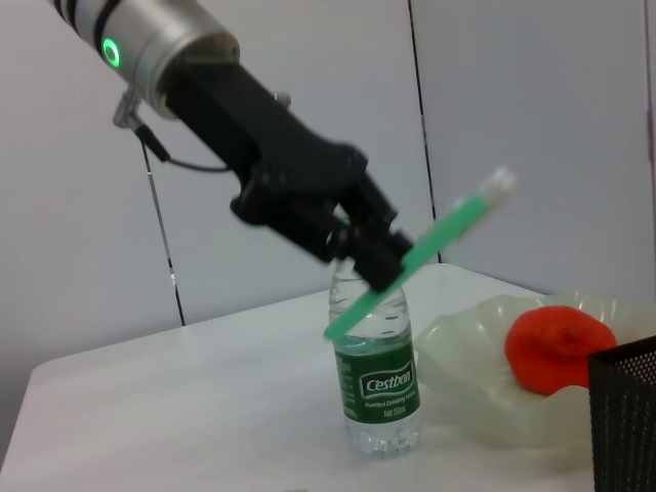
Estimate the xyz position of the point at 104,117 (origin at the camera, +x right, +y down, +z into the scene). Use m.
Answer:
(-0.296, -0.167, 0.803)

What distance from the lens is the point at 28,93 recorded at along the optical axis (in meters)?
0.77

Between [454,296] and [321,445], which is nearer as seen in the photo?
[321,445]

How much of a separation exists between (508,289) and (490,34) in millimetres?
319

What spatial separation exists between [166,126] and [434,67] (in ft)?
1.25

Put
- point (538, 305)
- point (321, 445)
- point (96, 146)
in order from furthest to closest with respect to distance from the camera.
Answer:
point (96, 146), point (538, 305), point (321, 445)

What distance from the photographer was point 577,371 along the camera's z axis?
48.6 cm

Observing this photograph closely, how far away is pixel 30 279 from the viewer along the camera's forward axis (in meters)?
0.81

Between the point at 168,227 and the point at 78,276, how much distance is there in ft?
0.43

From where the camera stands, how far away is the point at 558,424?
16.33 inches

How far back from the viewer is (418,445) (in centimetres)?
47.6

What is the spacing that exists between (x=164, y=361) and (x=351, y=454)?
1.126 feet

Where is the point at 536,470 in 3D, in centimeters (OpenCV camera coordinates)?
(13.6, 15.1, 42.3)

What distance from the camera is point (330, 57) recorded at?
880 mm

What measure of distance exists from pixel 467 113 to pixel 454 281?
233mm

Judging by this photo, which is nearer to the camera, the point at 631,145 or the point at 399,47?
the point at 631,145

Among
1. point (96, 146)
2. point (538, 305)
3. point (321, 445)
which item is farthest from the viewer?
point (96, 146)

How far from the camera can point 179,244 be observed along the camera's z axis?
2.840 ft

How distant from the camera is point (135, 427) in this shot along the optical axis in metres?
0.58

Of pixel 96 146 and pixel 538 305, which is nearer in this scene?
pixel 538 305

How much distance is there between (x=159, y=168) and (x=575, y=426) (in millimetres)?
621

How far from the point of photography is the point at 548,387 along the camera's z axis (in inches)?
19.77

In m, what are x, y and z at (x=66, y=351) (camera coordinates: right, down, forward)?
(-0.358, 0.138, 0.834)
